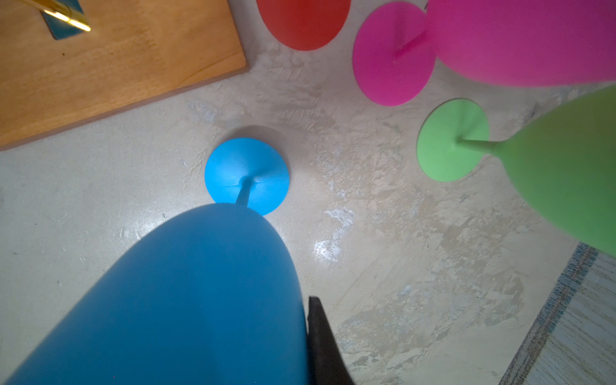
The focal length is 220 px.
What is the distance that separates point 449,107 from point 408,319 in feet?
0.789

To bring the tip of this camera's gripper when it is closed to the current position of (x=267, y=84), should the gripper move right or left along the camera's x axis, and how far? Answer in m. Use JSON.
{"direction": "left", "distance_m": 0.033}

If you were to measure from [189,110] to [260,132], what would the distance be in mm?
61

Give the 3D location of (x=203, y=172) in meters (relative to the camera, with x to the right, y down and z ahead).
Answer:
(-0.094, -0.016, 0.202)

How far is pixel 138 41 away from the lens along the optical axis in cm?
15.3

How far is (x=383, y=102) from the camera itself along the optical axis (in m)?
0.200

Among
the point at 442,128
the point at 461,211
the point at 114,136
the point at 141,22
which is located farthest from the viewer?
the point at 461,211

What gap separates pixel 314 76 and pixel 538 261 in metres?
0.349

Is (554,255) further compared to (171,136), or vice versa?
(554,255)

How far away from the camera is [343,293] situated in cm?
25.8

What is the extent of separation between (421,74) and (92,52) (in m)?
0.259

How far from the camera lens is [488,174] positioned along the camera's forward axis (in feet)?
0.763

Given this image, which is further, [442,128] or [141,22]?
[442,128]

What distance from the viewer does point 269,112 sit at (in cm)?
19.4

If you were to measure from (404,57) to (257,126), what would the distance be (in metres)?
0.142

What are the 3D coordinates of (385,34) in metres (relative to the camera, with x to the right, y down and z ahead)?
(0.069, -0.124, 0.184)

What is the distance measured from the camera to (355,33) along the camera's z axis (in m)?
0.183

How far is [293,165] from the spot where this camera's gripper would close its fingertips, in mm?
136

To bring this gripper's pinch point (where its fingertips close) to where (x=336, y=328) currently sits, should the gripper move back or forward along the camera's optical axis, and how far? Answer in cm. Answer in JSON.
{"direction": "back", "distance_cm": 1.9}

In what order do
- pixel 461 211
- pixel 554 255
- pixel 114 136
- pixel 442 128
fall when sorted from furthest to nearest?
pixel 554 255 → pixel 461 211 → pixel 442 128 → pixel 114 136

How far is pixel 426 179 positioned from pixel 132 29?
276mm

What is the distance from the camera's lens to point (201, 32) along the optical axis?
0.154 m

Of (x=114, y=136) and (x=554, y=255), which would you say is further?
(x=554, y=255)

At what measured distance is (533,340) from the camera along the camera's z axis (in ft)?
1.133

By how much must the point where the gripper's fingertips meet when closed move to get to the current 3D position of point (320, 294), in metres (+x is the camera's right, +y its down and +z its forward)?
(0.018, 0.063, 0.160)

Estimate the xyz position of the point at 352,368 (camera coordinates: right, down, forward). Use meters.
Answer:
(0.014, 0.047, 0.062)

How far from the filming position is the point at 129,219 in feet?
0.681
